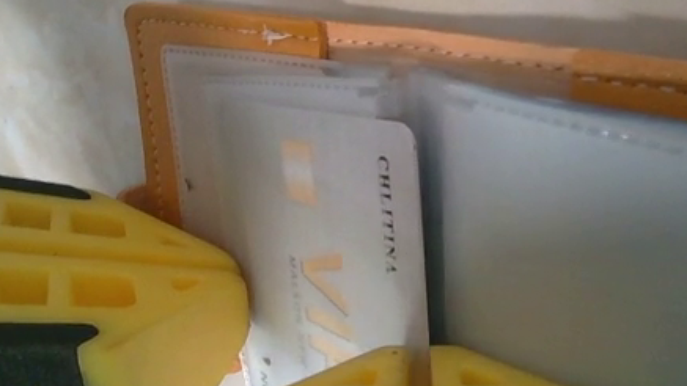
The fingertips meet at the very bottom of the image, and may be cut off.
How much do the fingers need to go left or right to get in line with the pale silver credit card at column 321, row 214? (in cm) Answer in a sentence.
In the left-right direction, the pale silver credit card at column 321, row 214 is displaced from the claw by 1.6 cm left.
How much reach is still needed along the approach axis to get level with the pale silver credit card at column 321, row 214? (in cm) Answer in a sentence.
Measured along the approach axis, the fingertips are short of the pale silver credit card at column 321, row 214 by 1.7 cm.
